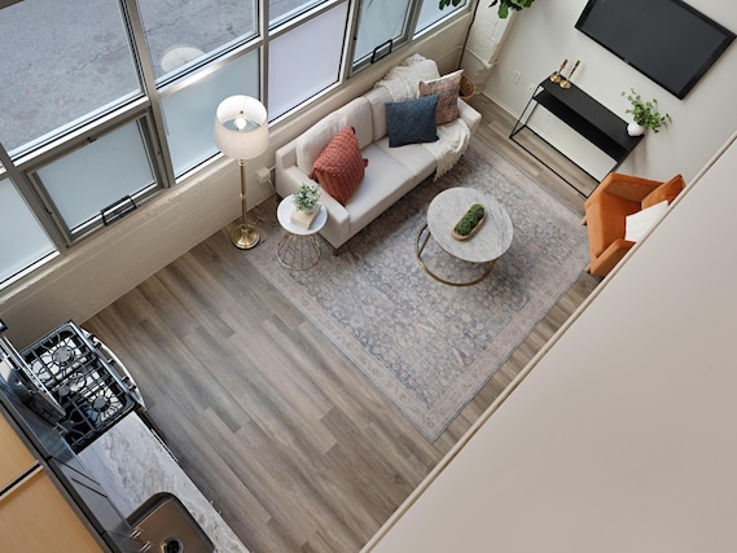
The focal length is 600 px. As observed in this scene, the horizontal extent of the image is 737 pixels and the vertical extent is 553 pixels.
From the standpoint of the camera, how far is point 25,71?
2762mm

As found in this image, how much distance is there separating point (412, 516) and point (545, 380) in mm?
373

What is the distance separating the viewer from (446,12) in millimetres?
5461

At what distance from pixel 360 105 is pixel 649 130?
2508mm

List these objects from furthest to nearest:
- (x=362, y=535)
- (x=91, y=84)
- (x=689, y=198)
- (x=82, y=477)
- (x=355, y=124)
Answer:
(x=355, y=124)
(x=362, y=535)
(x=91, y=84)
(x=82, y=477)
(x=689, y=198)

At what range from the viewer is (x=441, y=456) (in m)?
4.23

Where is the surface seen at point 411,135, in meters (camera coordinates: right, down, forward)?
(0.36, -1.20, 5.09)

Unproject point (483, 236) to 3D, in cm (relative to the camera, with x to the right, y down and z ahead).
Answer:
(91, -32, 475)

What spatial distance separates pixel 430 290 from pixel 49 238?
2.79 metres

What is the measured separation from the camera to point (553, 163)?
5786mm

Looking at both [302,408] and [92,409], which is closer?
[92,409]

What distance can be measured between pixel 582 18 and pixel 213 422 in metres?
4.36

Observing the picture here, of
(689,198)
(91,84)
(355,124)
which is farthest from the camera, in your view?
(355,124)

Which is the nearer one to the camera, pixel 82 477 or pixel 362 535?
pixel 82 477

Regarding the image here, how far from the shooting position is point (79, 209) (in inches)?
141

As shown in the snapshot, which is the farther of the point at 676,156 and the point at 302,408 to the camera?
the point at 676,156

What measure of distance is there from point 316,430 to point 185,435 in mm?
888

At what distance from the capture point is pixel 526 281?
16.6ft

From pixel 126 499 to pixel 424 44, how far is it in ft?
14.3

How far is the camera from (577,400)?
102 cm

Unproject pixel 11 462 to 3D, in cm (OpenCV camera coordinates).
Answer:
(-125, 65, 204)

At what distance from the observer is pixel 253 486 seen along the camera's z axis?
3905mm

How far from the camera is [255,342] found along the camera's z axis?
14.4 feet
